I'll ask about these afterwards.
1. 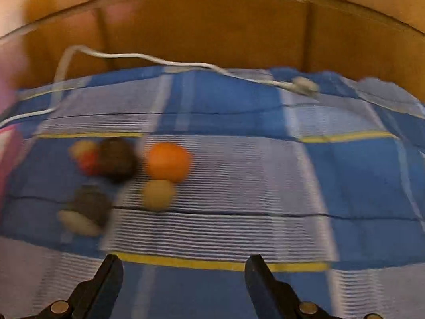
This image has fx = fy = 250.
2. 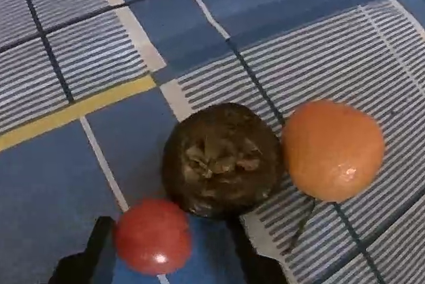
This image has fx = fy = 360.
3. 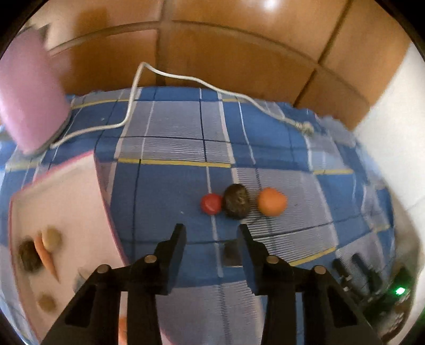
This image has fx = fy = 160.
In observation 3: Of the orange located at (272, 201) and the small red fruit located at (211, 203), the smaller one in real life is the small red fruit.
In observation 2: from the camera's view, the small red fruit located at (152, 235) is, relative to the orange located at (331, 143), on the left.
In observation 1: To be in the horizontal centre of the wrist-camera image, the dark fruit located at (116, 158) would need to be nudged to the right.
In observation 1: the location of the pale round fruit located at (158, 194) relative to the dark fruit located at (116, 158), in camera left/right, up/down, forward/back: 0.041 m to the right, 0.033 m down and 0.021 m back
